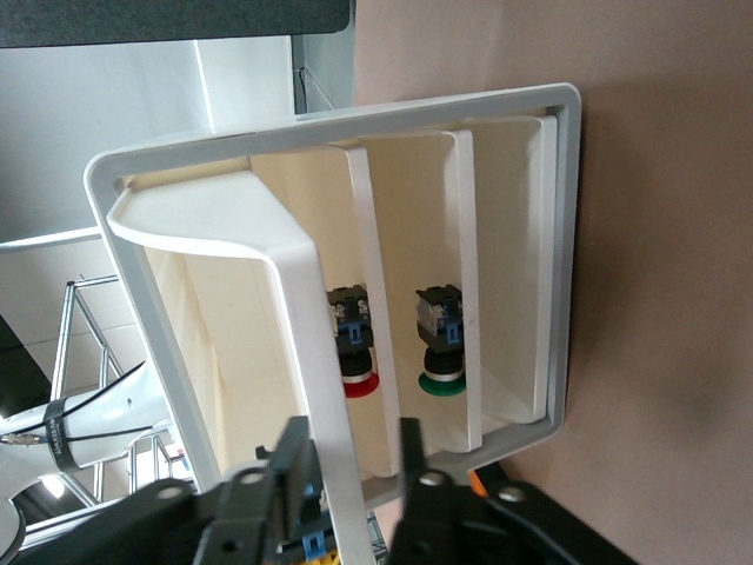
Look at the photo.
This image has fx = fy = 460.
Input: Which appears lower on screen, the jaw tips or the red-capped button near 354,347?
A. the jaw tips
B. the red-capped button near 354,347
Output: A
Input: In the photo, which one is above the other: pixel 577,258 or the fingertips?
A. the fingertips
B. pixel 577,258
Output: B
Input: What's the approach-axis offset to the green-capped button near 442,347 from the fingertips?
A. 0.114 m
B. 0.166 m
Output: B
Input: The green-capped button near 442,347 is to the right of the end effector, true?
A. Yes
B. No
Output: A
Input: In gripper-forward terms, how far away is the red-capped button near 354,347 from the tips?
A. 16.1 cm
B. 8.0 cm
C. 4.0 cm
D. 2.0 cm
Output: A
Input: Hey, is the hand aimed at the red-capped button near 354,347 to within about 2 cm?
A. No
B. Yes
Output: B
